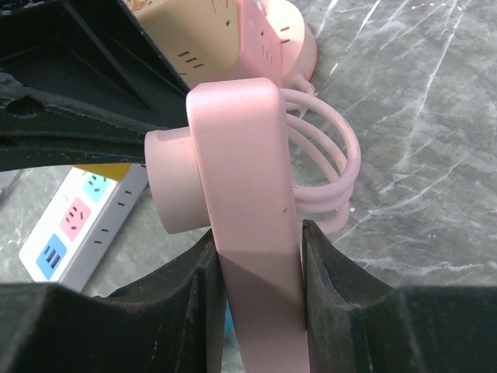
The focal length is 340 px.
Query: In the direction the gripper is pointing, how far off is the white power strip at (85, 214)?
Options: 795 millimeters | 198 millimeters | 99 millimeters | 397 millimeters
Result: 99 millimeters
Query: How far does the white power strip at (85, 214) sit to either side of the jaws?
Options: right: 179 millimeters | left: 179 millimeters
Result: left: 179 millimeters
